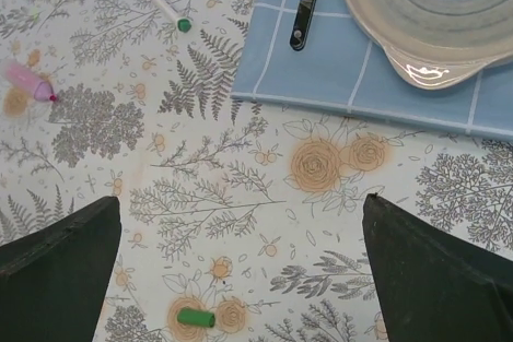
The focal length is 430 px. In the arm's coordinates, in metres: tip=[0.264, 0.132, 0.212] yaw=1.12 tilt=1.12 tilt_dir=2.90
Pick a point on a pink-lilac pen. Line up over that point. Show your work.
Pink-lilac pen: at (18, 73)
Spot straight below the gripper: (351, 226)
Offset right in the picture: about -0.361 m
Offset up in the picture: about 0.176 m
Picture right, in the arm's axes = (cos(yaw), sin(yaw)) = (cos(1.12), sin(1.12)) = (0.436, 0.900)
Picture up, in the arm's axes = (-sin(yaw), cos(yaw)) = (-0.900, 0.436)
Move = offset right * picture right + offset up * picture up = -0.361 * (0.436, 0.900) + 0.176 * (-0.900, 0.436) = (-0.316, -0.248) m
Target = tip + move = (0.264, 0.132) + (-0.316, -0.248) = (-0.052, -0.116) m
Length of the move = sqrt((-0.316)^2 + (-0.248)^2) = 0.402 m
Lined up before moving (within 0.02 m)? 0.402 >= 0.02, so no
